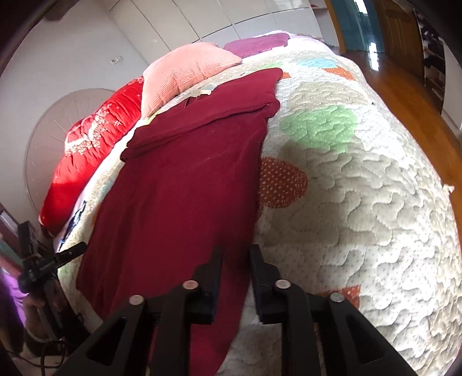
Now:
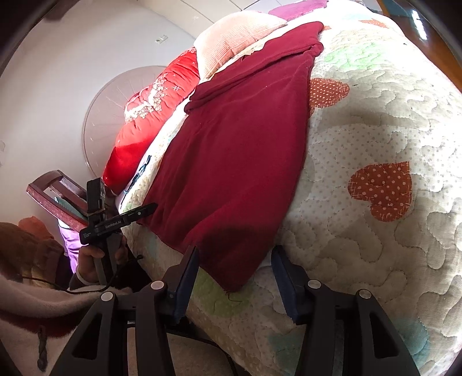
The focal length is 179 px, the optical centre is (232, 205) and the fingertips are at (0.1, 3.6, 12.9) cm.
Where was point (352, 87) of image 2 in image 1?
[311, 181]
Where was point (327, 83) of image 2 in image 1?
[281, 167]
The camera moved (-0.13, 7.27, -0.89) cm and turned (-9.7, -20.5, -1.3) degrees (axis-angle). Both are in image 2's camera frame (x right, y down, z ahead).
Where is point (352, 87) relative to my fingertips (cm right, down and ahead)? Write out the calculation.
Match in image 1: (311, 181)
Lens distortion: too large to triangulate
Depth ~ 11.3 cm
Right of the camera ~ 11.5 cm
Down from the camera ~ -11.3 cm
From the fingertips = (right, down, depth) - fingertips = (11.5, -11.3, 11.3) - (0.1, 3.6, 12.9) = (11.4, -14.9, -1.6) cm
Between the fingers? no
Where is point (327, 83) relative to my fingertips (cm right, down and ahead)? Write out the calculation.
Match in image 1: (281, 167)
Lens distortion: too large to triangulate
Depth ~ 13.9 cm
Right of the camera ~ 10.4 cm
Down from the camera ~ -13.2 cm
From the fingertips = (right, down, depth) - fingertips = (10.4, -13.2, 13.9) - (0.1, 3.6, 12.9) = (10.3, -16.8, 1.0) cm
Between the fingers? no
